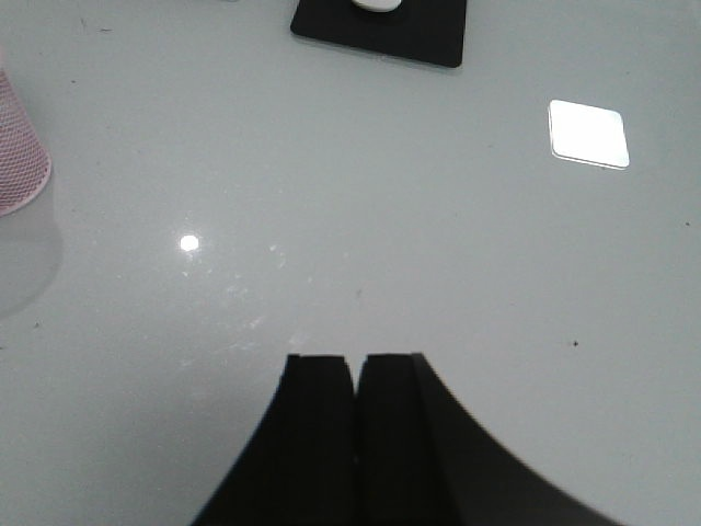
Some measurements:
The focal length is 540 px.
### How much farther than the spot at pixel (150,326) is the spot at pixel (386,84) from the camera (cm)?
14.5 centimetres.

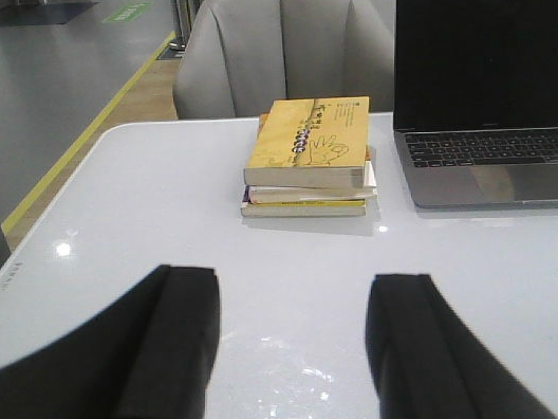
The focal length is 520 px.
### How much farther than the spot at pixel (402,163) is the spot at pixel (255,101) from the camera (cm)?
42.9 centimetres.

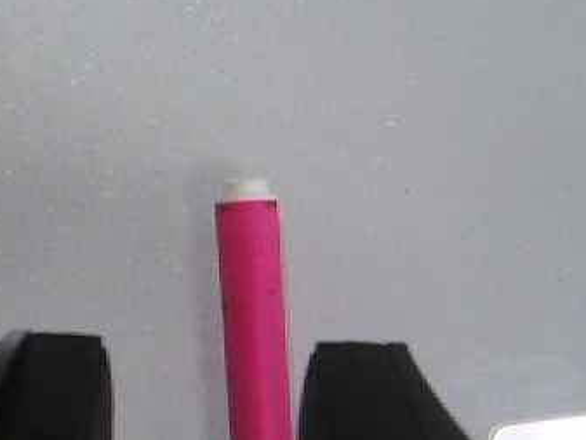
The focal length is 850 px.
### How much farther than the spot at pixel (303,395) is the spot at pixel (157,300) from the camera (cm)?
10.0 centimetres.

